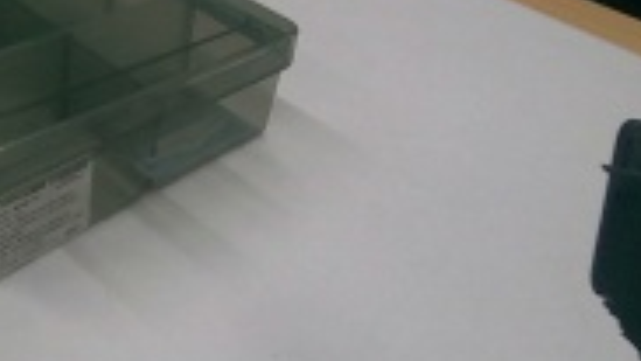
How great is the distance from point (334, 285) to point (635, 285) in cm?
15.5

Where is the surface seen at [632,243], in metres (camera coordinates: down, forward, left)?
(0.006, 0.092, -0.033)

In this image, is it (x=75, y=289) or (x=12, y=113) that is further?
(x=75, y=289)

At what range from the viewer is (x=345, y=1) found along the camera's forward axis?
400 mm

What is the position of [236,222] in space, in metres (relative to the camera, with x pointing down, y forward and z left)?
(0.014, 0.253, 0.028)

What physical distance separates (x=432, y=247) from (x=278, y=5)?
0.166 meters

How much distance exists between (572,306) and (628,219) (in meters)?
0.182

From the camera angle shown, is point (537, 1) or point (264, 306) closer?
point (264, 306)

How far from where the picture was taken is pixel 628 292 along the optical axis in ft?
0.304

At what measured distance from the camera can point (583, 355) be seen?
0.249 metres

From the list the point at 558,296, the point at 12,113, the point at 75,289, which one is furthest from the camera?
the point at 558,296

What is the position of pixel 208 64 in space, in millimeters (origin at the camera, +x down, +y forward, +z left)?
(-37, 238, 36)

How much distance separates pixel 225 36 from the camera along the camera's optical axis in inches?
9.93

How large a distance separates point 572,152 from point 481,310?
0.112m

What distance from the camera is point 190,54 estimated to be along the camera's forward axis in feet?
0.781

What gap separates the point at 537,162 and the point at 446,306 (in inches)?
3.90

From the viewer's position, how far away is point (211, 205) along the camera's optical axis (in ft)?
0.842

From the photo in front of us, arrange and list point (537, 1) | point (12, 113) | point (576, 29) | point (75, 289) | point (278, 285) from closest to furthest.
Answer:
1. point (12, 113)
2. point (75, 289)
3. point (278, 285)
4. point (576, 29)
5. point (537, 1)

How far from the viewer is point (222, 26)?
278 millimetres

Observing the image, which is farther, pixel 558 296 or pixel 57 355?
pixel 558 296

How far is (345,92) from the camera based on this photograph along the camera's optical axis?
1.087 ft

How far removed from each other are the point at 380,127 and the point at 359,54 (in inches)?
2.23

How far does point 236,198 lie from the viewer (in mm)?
262
